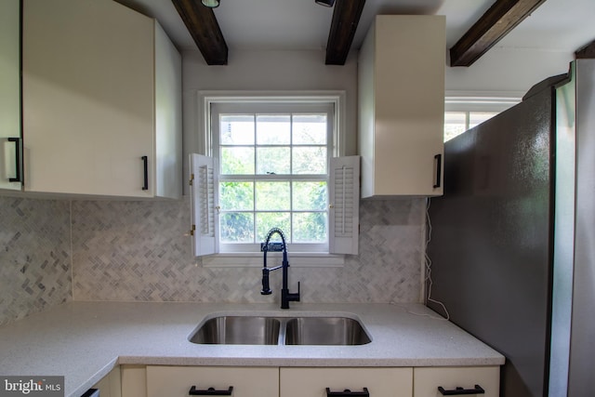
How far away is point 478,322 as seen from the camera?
110 centimetres

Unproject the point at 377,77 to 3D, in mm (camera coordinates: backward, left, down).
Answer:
(-1224, -396, -595)

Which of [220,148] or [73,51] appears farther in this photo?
[220,148]

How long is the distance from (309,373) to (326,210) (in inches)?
35.8

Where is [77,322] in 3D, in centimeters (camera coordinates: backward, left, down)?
(-126, 111, 62)

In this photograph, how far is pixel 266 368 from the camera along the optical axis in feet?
3.20

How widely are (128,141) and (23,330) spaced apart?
1.02m

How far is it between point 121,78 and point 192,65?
0.50 meters

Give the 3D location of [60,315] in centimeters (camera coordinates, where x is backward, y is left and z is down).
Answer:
(-134, 128, 63)

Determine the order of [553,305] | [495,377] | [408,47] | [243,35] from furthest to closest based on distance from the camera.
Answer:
[243,35], [408,47], [495,377], [553,305]

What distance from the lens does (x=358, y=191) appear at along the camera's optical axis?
147 centimetres

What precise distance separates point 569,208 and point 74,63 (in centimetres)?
193

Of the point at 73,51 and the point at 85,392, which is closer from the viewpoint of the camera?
the point at 85,392

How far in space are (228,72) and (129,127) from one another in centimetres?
70

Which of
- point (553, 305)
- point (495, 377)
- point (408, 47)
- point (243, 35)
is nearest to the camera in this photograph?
point (553, 305)

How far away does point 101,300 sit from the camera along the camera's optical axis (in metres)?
1.56

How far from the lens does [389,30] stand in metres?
1.21

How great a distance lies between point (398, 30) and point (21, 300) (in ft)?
7.78

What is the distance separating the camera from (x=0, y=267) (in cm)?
121

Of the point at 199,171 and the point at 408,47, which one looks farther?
the point at 199,171

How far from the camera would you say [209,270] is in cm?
156

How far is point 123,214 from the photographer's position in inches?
61.2

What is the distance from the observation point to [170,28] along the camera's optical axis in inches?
53.9
